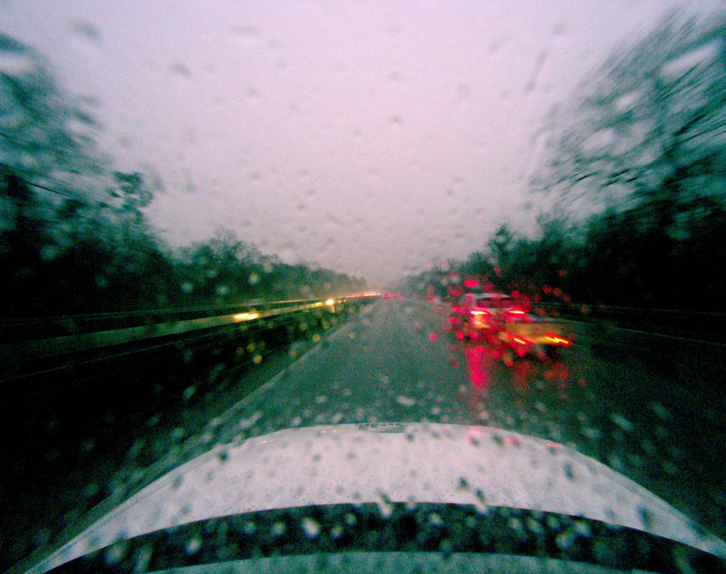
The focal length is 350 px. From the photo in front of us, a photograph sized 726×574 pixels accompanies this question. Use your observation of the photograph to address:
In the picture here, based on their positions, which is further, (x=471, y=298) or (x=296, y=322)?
(x=296, y=322)

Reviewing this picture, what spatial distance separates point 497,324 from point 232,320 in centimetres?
742

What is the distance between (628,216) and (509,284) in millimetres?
23860

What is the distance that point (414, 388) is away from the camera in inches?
218

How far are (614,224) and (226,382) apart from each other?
31319 millimetres

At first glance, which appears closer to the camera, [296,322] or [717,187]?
[296,322]

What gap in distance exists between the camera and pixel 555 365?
681 cm

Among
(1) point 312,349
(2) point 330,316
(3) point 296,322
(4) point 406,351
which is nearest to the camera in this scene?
(4) point 406,351

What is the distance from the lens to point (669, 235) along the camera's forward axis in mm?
26187

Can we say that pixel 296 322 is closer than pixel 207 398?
No

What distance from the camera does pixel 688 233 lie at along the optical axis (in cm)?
2575

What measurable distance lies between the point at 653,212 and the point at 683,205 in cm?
177

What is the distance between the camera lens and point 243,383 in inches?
242

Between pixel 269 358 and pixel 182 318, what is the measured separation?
245 centimetres

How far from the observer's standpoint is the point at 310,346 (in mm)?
10373

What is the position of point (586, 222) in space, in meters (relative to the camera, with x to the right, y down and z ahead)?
(18.70, -5.33, 28.15)

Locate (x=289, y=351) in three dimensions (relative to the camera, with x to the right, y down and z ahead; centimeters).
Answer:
(-203, 179, 977)

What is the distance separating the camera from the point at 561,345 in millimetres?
6853

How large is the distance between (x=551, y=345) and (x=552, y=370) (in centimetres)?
49

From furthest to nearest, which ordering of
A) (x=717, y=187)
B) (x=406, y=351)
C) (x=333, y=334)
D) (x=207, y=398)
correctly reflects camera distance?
(x=717, y=187) > (x=333, y=334) > (x=406, y=351) > (x=207, y=398)

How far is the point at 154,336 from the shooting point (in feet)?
23.0

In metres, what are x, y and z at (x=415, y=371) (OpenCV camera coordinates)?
(1.00, 1.60, 6.60)

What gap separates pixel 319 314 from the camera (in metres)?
17.6
